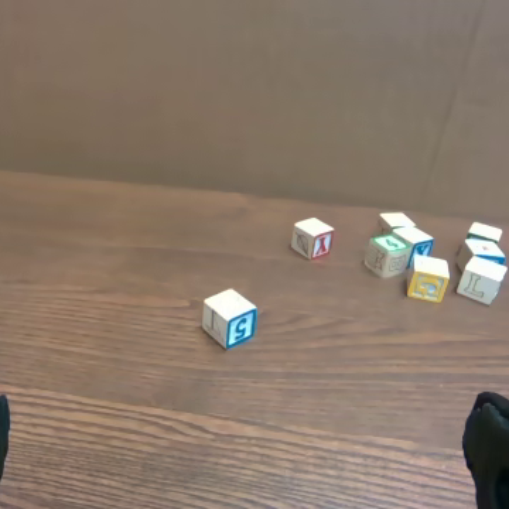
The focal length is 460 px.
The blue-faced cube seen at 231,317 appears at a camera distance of 343 millimetres.
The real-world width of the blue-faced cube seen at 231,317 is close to 46 millimetres.
